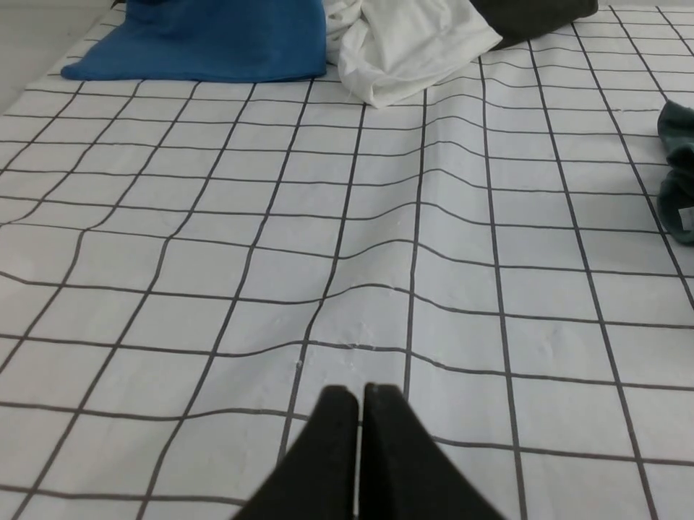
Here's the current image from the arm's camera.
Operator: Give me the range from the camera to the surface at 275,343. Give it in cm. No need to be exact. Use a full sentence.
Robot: Looking through the camera, the surface at 275,343 is about 31 cm away.
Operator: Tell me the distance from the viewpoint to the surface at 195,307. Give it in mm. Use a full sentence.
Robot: Looking through the camera, the surface at 195,307 is about 338 mm away.
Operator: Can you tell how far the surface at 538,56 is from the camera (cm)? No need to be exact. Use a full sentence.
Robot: The estimated depth of the surface at 538,56 from the camera is 59 cm.
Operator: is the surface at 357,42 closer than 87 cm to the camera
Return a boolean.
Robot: True
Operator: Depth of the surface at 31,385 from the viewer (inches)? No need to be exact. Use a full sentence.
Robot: The surface at 31,385 sits 12 in from the camera.
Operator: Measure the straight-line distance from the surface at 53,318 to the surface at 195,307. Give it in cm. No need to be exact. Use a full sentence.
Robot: The 3D distance between the surface at 53,318 and the surface at 195,307 comes to 7 cm.
